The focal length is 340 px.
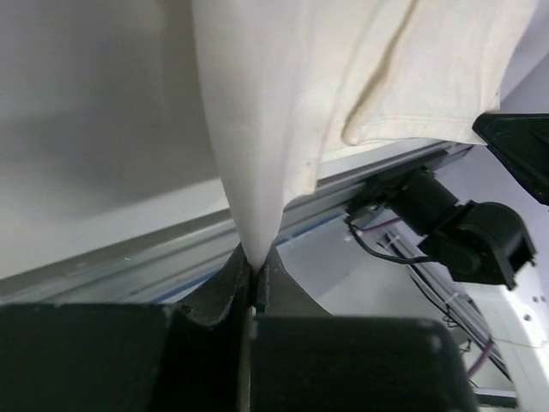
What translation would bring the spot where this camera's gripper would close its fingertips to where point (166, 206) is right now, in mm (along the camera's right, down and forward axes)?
(-44, -19, 9)

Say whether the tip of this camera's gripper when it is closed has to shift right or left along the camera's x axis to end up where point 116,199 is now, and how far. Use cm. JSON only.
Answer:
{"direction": "left", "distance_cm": 5.7}

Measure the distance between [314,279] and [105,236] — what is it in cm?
47.7

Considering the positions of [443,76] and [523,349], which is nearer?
[443,76]

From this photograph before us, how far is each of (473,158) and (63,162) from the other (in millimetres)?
685

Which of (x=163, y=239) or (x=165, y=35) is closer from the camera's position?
(x=165, y=35)

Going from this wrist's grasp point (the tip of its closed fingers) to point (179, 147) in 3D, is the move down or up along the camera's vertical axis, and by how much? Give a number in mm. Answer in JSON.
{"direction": "up", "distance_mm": 42}

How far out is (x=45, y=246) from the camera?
0.128 m

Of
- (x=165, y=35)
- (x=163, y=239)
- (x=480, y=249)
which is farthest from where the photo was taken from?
(x=480, y=249)

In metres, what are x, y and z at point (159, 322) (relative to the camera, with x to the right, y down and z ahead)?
(-0.012, 0.012, 0.034)

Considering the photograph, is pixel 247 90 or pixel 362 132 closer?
pixel 247 90

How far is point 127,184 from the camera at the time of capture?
0.429 ft

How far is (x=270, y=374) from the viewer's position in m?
0.030

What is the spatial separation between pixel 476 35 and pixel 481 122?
61mm

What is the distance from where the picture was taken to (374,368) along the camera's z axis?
0.099ft

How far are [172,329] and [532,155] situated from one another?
28.6 cm

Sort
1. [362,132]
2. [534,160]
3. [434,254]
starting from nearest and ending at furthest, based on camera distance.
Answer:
[362,132] < [534,160] < [434,254]

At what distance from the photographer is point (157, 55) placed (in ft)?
0.324

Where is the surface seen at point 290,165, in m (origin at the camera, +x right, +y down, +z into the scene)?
(0.009, -0.024, 0.186)

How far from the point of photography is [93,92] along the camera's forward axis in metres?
0.095

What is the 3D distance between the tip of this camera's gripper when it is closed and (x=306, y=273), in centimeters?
35.6

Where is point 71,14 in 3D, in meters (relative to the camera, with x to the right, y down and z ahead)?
(-0.047, -0.045, 0.078)

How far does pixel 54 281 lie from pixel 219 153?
0.299 ft

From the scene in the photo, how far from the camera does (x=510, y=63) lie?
352 millimetres

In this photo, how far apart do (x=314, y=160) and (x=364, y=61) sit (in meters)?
0.059

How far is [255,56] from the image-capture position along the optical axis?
0.118 metres

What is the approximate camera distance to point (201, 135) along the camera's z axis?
0.136m
